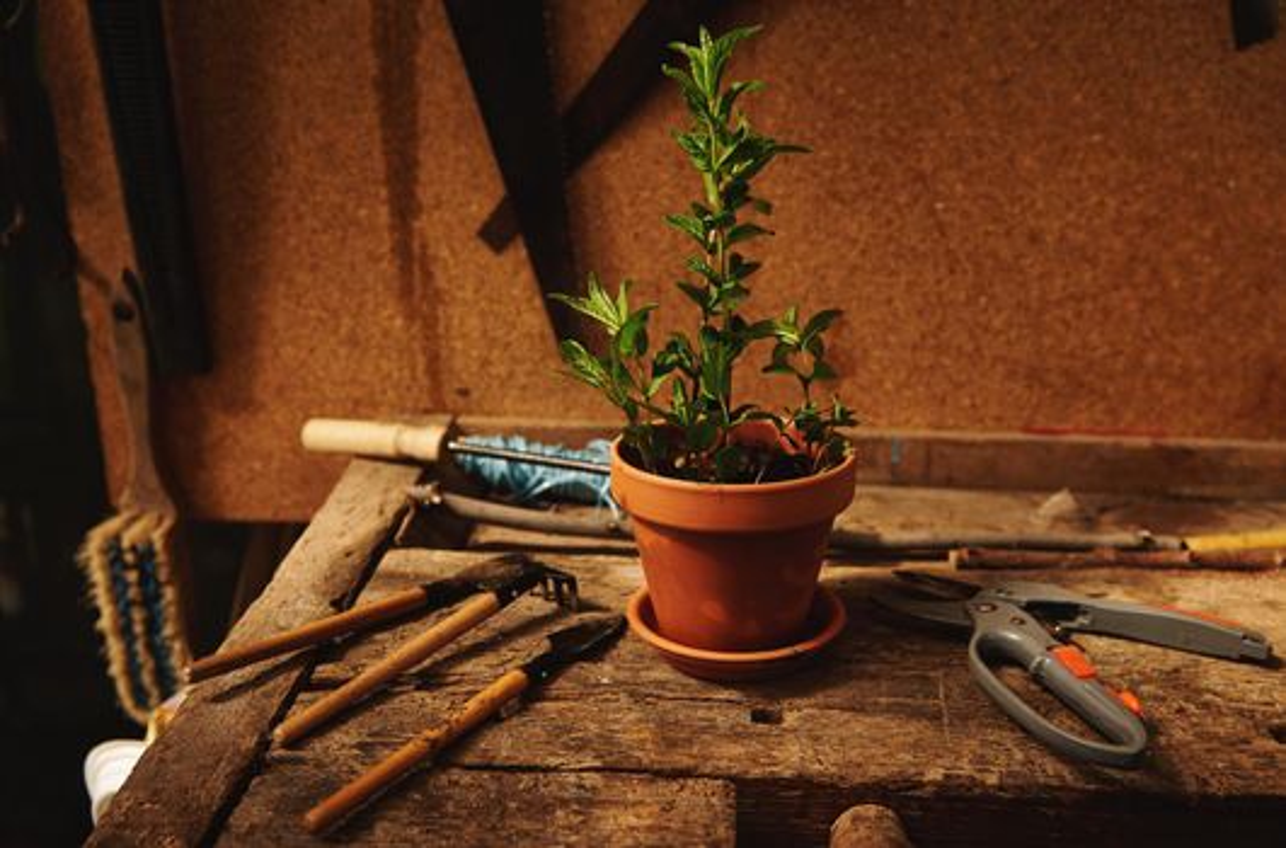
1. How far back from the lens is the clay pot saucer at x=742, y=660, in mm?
The clay pot saucer at x=742, y=660 sits about 685 mm away.
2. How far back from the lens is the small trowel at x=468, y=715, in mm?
The small trowel at x=468, y=715 sits about 649 mm away.
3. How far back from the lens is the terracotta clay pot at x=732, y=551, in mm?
The terracotta clay pot at x=732, y=551 sits about 670 mm away.
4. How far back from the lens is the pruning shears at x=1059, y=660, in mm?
The pruning shears at x=1059, y=660 sits about 664 mm away.
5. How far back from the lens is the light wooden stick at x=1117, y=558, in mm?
The light wooden stick at x=1117, y=558 sits about 820 mm away.
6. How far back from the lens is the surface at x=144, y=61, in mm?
The surface at x=144, y=61 sits about 982 mm away.
